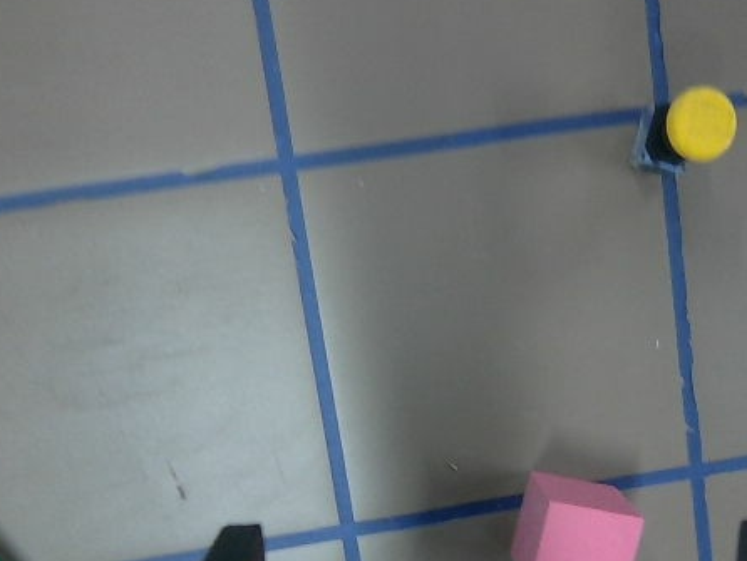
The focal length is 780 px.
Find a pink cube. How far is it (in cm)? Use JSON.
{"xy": [582, 530], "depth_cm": 46.0}
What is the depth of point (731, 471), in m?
0.528
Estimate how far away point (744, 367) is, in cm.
51.8
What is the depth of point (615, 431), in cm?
51.6
